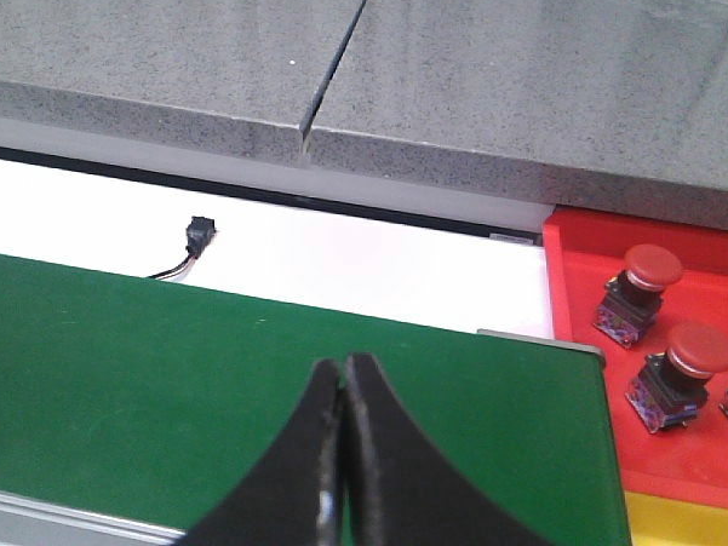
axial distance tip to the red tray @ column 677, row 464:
21.7 centimetres
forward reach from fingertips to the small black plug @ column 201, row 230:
38.5 centimetres
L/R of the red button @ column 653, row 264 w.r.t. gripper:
right
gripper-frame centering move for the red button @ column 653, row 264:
right: 21.2 centimetres, down: 9.0 centimetres
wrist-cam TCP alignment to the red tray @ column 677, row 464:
right: 21.4 centimetres, down: 20.0 centimetres
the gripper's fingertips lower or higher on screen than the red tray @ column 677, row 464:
higher
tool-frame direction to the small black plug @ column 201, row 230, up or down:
down
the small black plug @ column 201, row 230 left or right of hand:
left
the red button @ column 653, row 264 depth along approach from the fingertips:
28.7 centimetres
